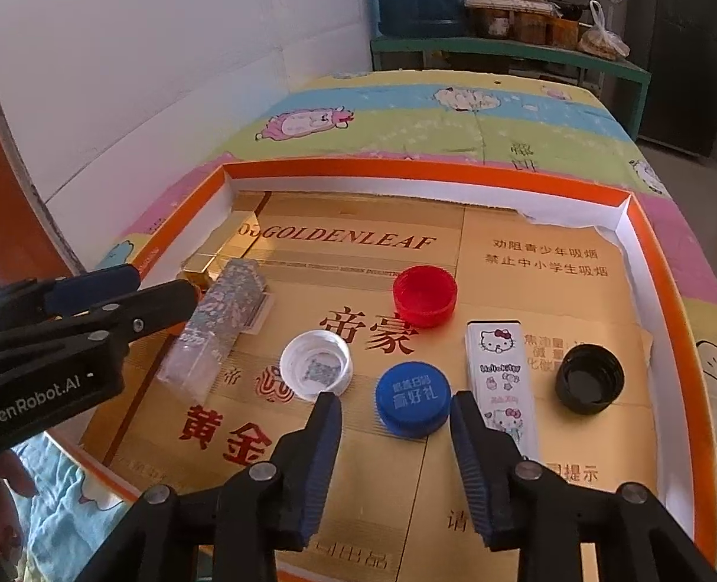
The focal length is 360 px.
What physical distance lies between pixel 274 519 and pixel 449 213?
0.205 metres

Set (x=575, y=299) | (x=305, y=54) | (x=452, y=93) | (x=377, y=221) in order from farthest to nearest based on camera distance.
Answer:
(x=305, y=54)
(x=452, y=93)
(x=377, y=221)
(x=575, y=299)

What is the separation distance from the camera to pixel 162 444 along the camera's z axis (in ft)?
0.473

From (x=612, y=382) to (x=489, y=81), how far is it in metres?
0.522

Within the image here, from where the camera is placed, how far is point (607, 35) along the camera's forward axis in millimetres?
642

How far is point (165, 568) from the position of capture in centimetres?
4.6

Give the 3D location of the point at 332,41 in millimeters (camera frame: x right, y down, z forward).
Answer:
(-72, -548, 658)

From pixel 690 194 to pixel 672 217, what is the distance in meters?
1.561

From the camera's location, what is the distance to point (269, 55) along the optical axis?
1.548 feet

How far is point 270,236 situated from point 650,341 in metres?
0.236

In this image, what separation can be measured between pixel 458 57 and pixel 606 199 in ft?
5.410

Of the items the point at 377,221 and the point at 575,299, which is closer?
the point at 575,299

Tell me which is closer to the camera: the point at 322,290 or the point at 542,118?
the point at 322,290

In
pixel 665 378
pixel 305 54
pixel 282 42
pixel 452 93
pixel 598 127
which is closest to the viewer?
pixel 665 378

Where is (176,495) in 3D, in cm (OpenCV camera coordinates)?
(-4.4, 4.6, 6.7)

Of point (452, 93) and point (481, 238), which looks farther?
point (452, 93)

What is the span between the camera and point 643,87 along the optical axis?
2.169 feet

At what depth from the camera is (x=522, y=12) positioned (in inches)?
28.43

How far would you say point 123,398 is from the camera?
16.4cm

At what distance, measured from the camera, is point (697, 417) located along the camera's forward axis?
8.8 centimetres

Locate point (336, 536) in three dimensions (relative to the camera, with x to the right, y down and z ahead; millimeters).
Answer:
(-10, 89, 111)

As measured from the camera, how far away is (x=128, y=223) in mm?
309

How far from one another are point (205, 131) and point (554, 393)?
0.447 m
